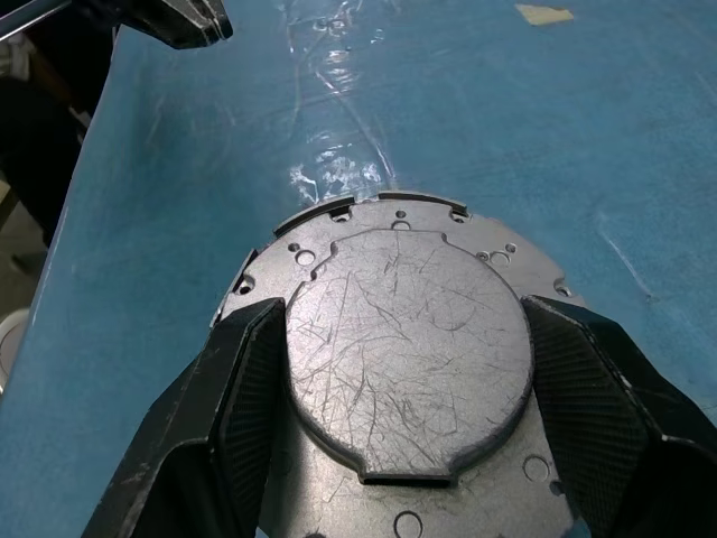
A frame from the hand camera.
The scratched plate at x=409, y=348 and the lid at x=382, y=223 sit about 1.5 in from each other.
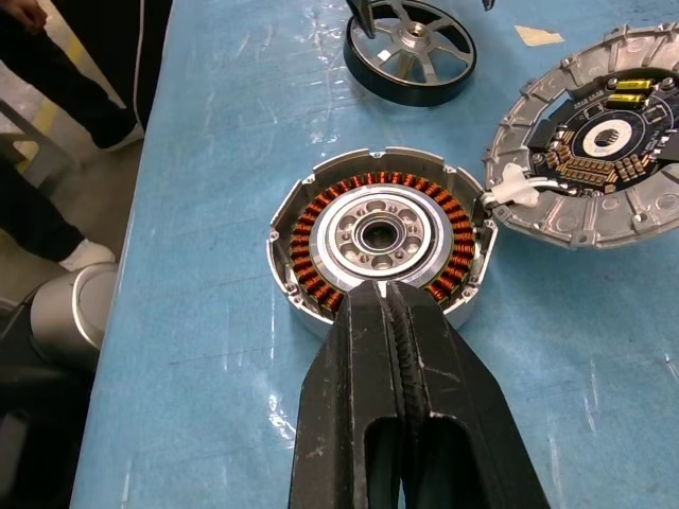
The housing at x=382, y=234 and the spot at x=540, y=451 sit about 3.8 in from each other.
